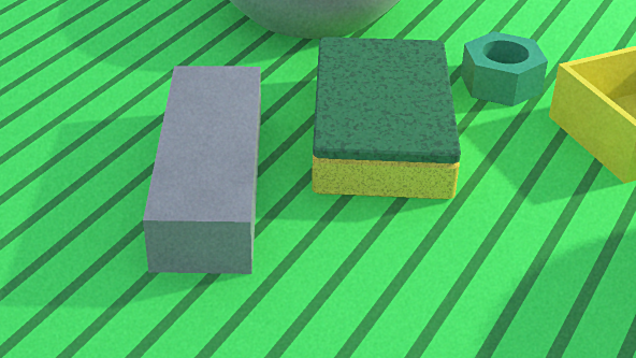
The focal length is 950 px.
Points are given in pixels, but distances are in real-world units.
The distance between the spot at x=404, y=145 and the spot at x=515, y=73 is 97 mm.
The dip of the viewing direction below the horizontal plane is 38 deg.
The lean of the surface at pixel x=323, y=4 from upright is 18 deg.
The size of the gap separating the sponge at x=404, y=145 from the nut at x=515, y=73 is 14 mm.
